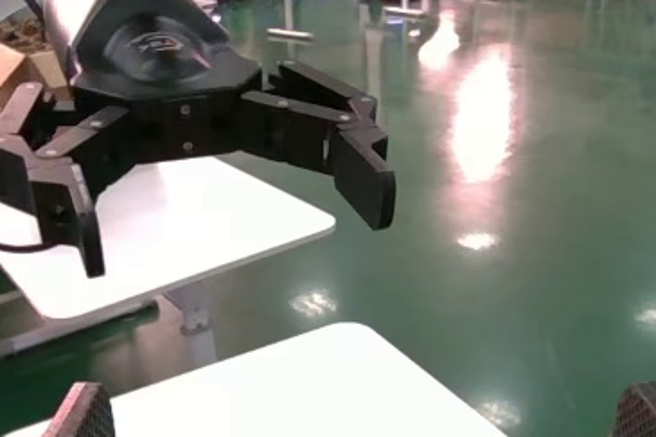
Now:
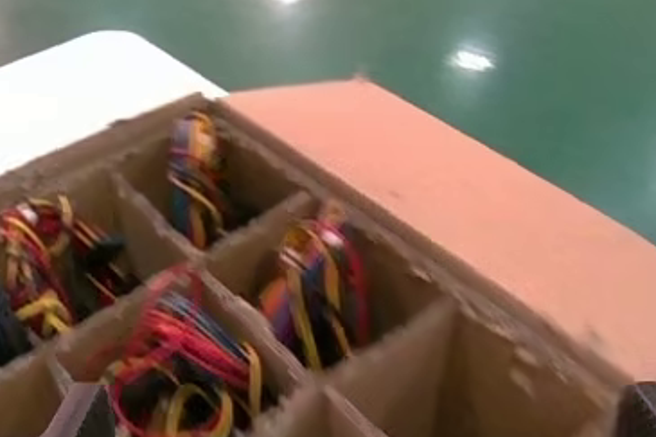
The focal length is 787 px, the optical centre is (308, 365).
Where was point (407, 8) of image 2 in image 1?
[606, 282]
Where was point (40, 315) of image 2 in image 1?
out of view
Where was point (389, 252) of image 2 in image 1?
out of view
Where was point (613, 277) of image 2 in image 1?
out of view
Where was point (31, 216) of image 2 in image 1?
out of view
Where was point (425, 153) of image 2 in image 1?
out of view
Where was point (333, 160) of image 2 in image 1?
out of view
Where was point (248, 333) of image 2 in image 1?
out of view
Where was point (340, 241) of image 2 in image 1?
out of view
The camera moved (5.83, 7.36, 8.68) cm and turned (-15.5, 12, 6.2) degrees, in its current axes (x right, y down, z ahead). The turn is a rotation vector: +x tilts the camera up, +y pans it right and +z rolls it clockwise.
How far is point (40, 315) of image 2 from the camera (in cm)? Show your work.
In image 1: out of view, so can't triangulate
Depth ≈ 34.6 cm
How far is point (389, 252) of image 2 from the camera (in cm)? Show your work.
In image 1: out of view, so can't triangulate
Depth ≈ 38.0 cm
